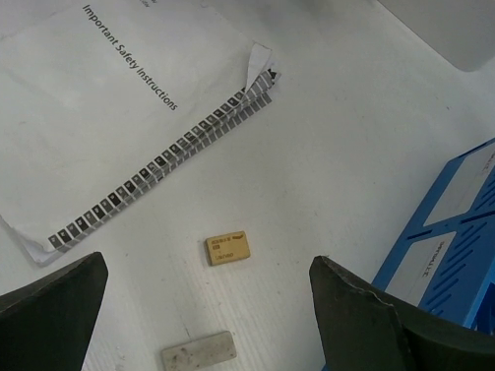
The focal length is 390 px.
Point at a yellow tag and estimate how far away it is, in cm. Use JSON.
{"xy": [229, 248], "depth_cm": 31.0}
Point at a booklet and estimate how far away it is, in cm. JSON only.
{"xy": [85, 107], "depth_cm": 32.3}
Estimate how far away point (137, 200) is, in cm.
31.8
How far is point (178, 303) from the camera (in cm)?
30.5
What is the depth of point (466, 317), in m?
0.20
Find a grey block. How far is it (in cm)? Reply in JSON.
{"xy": [197, 352], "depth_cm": 28.8}
